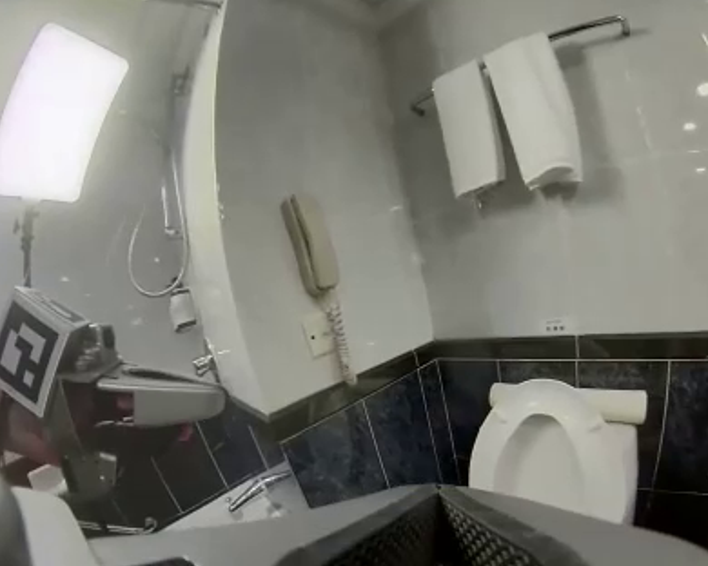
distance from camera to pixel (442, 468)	31.4in
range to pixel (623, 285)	16.9in
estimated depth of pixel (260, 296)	22.7in
